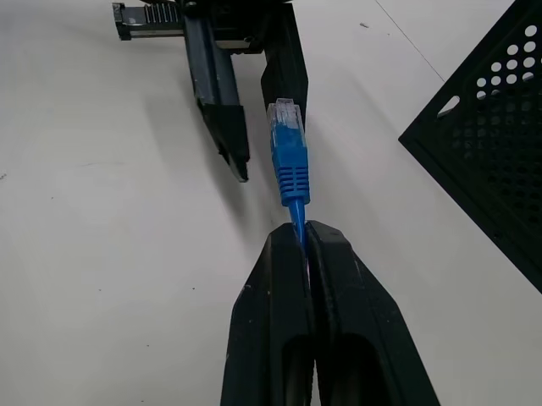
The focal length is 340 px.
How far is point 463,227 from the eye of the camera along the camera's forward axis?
226 millimetres

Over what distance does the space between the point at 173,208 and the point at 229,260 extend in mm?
39

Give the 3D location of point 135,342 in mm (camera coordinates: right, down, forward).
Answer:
(-53, 56, 133)

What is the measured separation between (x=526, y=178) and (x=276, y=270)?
0.199 meters

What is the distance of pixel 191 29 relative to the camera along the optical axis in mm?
140

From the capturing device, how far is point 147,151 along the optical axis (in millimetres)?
183

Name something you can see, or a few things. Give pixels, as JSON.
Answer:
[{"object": "blue ethernet cable", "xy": [290, 161]}]

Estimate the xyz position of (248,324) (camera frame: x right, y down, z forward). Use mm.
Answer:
(-3, 23, 63)

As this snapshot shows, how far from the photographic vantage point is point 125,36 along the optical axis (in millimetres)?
158

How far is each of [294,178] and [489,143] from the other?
0.161 meters

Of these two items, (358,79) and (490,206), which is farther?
(358,79)

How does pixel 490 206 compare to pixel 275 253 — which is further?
pixel 490 206

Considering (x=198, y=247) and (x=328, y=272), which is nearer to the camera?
(x=328, y=272)

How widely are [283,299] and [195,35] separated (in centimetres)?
12.1

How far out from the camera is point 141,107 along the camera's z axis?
195 millimetres

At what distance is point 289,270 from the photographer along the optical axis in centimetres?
7.0

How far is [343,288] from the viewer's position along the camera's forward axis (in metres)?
0.067

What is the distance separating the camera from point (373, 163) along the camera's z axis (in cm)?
23.3
